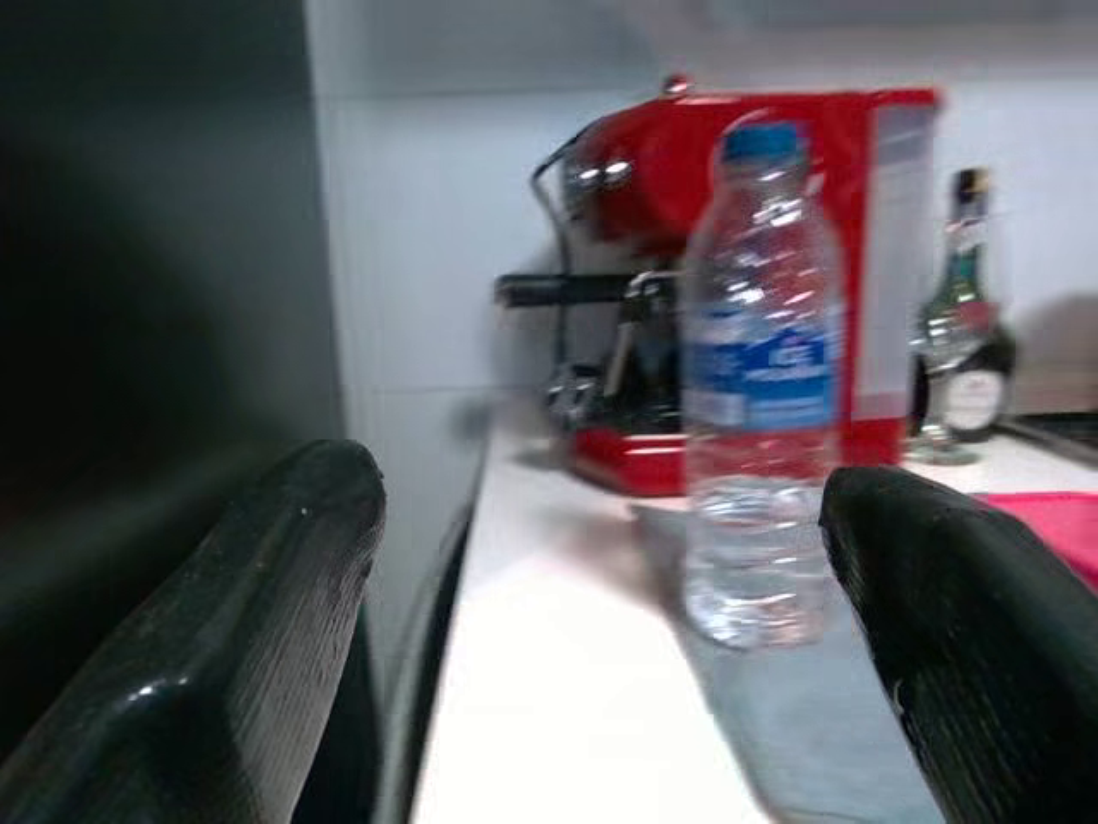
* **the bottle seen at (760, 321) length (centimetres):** 20.7
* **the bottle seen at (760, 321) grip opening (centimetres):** 5.9
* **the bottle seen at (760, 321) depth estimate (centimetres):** 25.7
